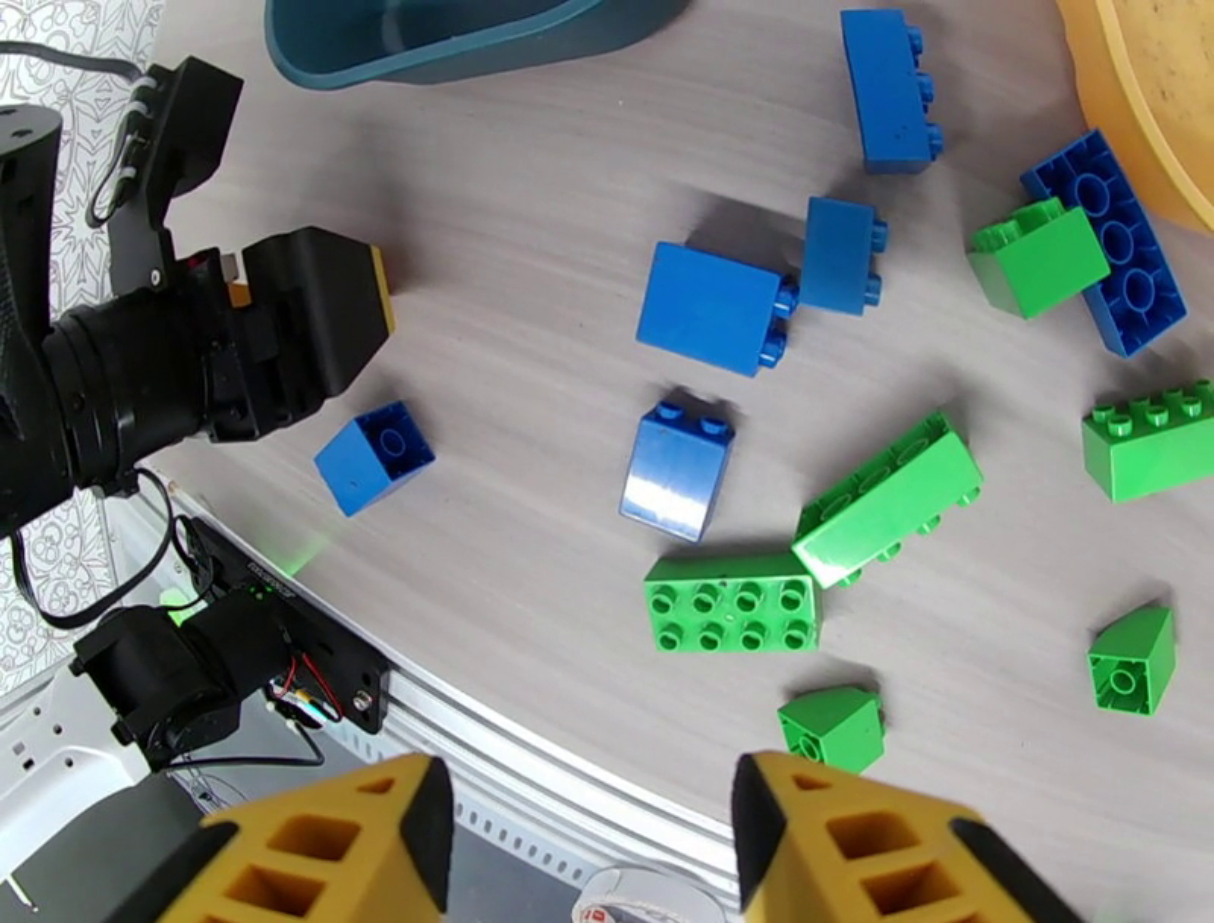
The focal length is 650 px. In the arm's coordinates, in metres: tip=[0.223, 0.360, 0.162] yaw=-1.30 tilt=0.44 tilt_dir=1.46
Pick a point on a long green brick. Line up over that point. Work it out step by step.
Long green brick: at (1123, 453)
Where the gripper would land: (780, 486)
Gap right in the image ≈ 0.114 m
Gap up in the image ≈ 0.036 m
Image right, in the arm's axes = (cos(yaw), sin(yaw)) = (cos(-1.30), sin(-1.30)) = (0.267, -0.964)
Image up, in the arm's axes = (-sin(yaw), cos(yaw)) = (0.964, 0.267)
Move = gap right × image right + gap up × image up = 0.114 × (0.267, -0.964) + 0.036 × (0.964, 0.267) = (0.065, -0.100) m
Target = tip + move = (0.223, 0.360) + (0.065, -0.100) = (0.288, 0.260) m
Length of the move = √(0.065² + (-0.100)²) = 0.119 m
Lined up already (within 0.02 m)? 0.119 ≥ 0.02, so no
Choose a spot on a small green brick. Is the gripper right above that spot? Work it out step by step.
Small green brick: at (1038, 257)
Where the gripper would land: (780, 486)
Gap right in the image ≈ 0.073 m
Gap up in the image ≈ 0.086 m
Image right, in the arm's axes = (cos(yaw), sin(yaw)) = (cos(-1.30), sin(-1.30)) = (0.267, -0.964)
Image up, in the arm's axes = (-sin(yaw), cos(yaw)) = (0.964, 0.267)
Move = gap right × image right + gap up × image up = 0.073 × (0.267, -0.964) + 0.086 × (0.964, 0.267) = (0.102, -0.047) m
Target = tip + move = (0.223, 0.360) + (0.102, -0.047) = (0.325, 0.313) m
Length of the move = √(0.102² + (-0.047)²) = 0.112 m
Lined up (within 0.02 m)? 0.112 ≥ 0.02, so no
